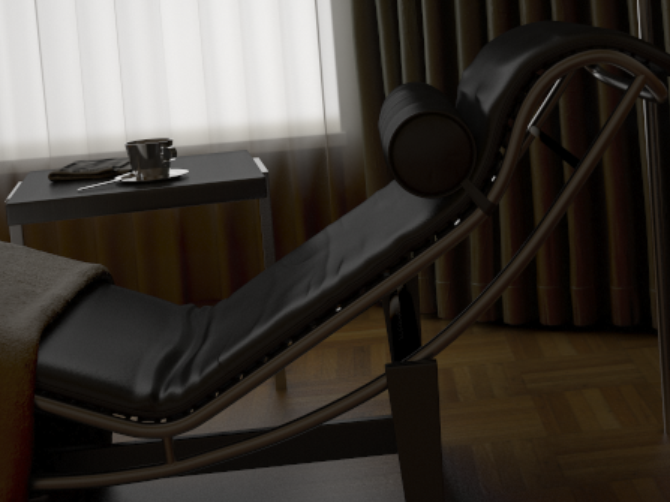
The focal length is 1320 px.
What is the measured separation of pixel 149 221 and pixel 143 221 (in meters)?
0.02

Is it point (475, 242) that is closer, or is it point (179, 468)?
point (179, 468)

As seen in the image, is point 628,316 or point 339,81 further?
point 339,81

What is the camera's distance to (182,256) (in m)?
3.79

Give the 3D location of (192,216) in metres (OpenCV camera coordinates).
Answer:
(-0.40, -0.10, 3.81)

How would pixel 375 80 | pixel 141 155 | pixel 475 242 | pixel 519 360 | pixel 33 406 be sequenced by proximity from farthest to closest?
pixel 375 80 → pixel 475 242 → pixel 519 360 → pixel 141 155 → pixel 33 406

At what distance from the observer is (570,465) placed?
2.42 meters

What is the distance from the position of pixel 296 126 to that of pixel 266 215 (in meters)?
0.76

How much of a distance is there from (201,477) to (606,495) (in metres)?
0.77

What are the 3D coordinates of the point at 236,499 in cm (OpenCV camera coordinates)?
(-17, 43, 245)

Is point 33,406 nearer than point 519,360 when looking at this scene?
Yes

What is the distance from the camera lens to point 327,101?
3686mm

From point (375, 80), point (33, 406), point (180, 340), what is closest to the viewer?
point (33, 406)

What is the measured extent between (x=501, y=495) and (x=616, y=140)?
110cm

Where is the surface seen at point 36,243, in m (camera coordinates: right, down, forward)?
(-0.82, -0.03, 3.80)

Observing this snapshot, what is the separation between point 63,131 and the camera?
3733mm

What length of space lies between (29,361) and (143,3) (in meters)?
1.89

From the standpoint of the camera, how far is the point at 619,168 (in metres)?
3.12

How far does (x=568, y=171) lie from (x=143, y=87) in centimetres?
124

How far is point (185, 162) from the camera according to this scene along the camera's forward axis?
3.06 meters

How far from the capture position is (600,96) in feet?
10.2

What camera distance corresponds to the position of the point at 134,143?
2835mm

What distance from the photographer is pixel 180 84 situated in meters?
3.74
